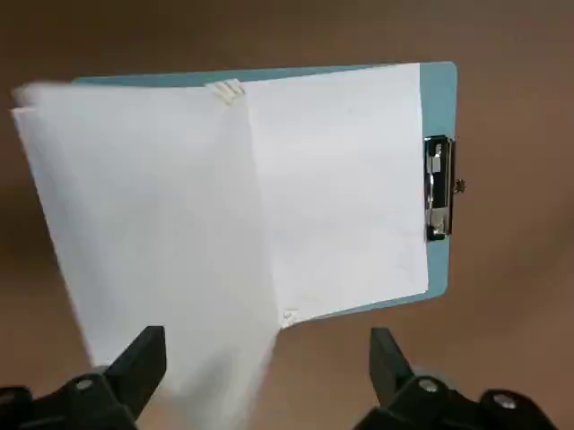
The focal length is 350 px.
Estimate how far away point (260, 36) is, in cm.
26.4
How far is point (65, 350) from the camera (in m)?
0.290
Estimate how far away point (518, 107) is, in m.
0.323
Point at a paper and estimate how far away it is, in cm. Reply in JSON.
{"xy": [337, 136], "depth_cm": 29.3}
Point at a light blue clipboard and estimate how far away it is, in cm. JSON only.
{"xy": [437, 75], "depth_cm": 29.9}
